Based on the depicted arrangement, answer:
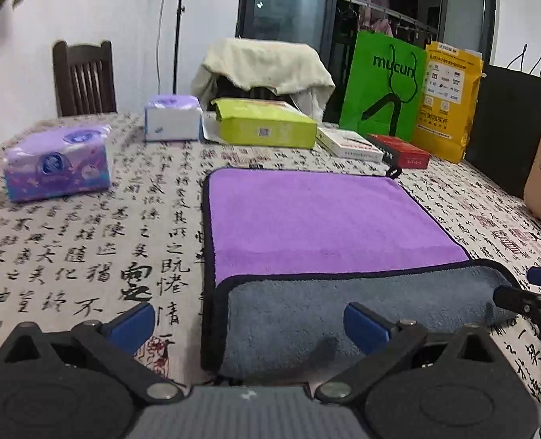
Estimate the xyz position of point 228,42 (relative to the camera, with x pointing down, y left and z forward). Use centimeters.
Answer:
(-84.4, 18.6, 121.8)

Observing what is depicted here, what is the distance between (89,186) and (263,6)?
203.5 centimetres

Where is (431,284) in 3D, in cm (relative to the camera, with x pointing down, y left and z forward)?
(5.3, -13.7, 22.0)

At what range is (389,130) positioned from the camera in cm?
66.7

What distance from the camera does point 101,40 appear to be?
89.1cm

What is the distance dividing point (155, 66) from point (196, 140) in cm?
140.8

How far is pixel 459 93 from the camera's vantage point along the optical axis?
1.969 feet

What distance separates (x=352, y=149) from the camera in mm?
512

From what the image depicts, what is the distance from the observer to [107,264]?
209 mm

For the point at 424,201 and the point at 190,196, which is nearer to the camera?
the point at 190,196

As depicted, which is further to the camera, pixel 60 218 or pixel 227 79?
pixel 227 79

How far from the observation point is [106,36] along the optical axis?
925 millimetres

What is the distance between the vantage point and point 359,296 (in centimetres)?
20.3

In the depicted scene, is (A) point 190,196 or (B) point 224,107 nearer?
(A) point 190,196

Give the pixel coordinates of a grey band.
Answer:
[331,317]

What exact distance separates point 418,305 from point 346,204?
0.556ft

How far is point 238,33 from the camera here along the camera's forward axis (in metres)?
1.713

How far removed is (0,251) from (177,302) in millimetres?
191
